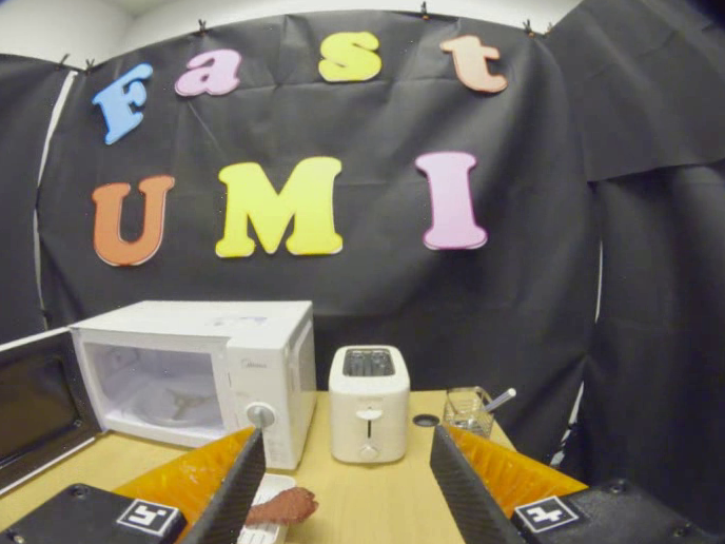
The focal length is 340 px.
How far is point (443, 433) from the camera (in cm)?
13.5
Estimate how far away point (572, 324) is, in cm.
78.0
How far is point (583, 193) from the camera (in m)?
0.74
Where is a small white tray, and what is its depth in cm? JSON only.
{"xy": [265, 535], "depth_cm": 27.8}
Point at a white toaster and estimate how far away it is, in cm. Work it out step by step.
Pixel: (368, 402)
Edges: (329, 404), (409, 404)
Size in pixels = 409 − 329 = 80 px
Actual size ≈ 12.1 cm
Distance from the camera = focal length × actual size ÷ size in pixels = 340 × 12.1 ÷ 80 = 51.4 cm
